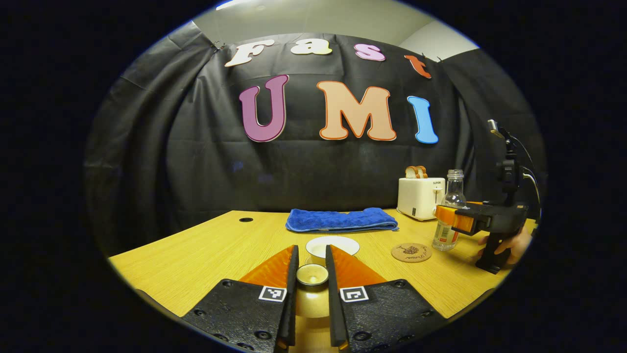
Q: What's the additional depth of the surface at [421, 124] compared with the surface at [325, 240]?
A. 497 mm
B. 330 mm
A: B
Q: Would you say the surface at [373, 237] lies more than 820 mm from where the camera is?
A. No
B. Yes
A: A
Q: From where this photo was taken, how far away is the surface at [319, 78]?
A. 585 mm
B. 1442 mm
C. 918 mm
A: A
